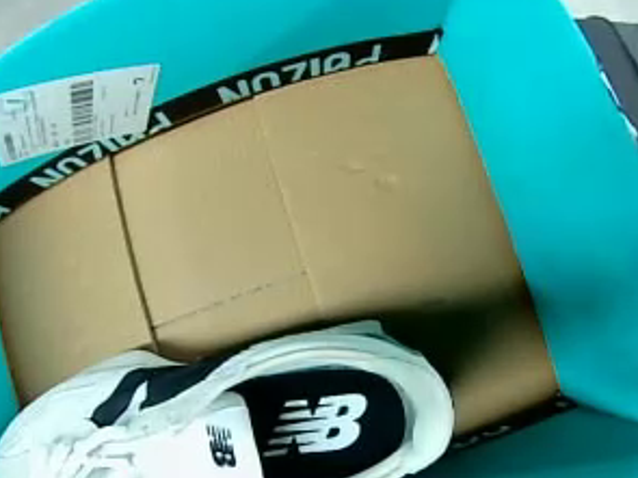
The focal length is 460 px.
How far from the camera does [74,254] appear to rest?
1.021 ft

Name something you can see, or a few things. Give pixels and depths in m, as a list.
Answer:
- paper tag (74, 113): 0.252 m

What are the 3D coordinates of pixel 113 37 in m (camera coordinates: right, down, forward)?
(-0.110, -0.113, 0.210)

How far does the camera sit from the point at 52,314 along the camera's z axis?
0.30 m

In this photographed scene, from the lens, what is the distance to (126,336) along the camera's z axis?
29.6 cm

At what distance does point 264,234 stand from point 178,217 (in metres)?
0.07

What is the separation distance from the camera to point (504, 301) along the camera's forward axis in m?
0.28

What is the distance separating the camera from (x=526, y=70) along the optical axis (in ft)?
0.70

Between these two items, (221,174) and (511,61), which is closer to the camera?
(511,61)

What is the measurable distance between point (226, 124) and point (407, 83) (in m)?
0.13

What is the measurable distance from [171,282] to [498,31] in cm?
25.7

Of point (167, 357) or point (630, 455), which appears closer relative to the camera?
point (630, 455)

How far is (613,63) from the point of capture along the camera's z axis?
332mm

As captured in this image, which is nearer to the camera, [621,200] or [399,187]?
[621,200]

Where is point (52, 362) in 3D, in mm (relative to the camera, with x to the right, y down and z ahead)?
(-205, 78, 296)

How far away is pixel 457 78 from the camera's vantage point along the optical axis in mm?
307

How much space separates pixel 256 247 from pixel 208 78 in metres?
0.12

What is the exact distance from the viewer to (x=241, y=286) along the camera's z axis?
29.9 cm
